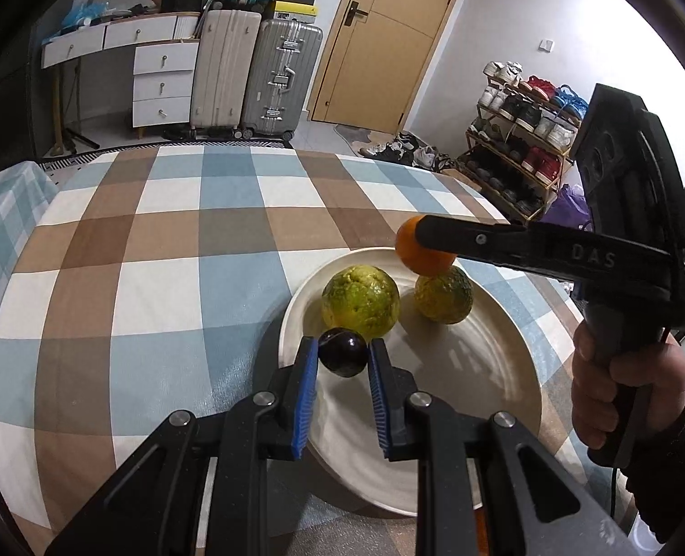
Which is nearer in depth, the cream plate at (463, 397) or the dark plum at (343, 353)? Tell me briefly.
The dark plum, by the look of it.
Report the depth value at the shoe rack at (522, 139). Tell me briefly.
Depth: 139 cm.
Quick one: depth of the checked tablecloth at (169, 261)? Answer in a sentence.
The checked tablecloth at (169, 261) sits about 19 cm away.
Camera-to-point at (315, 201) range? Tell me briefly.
Depth: 31 cm.
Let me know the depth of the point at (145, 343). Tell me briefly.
14 cm from the camera.
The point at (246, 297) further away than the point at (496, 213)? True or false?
False
